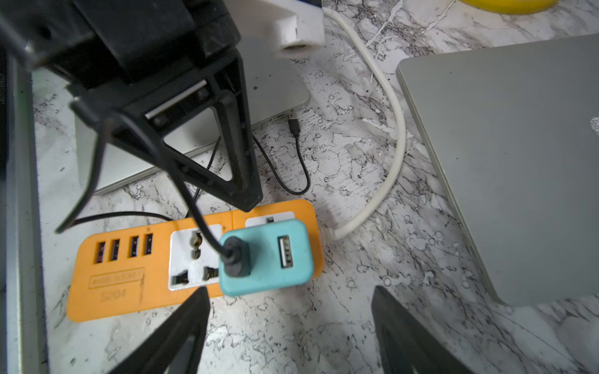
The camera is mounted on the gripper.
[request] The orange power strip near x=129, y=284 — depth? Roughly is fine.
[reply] Approx. 0.13 m.
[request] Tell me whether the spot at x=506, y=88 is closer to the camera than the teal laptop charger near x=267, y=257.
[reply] No.
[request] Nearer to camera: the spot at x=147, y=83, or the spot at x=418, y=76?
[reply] The spot at x=147, y=83.
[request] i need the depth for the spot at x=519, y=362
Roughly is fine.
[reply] Approx. 0.14 m.
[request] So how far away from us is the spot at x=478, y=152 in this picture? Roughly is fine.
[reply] Approx. 0.18 m.
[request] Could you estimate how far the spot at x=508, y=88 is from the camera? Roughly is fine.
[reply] Approx. 0.20 m.
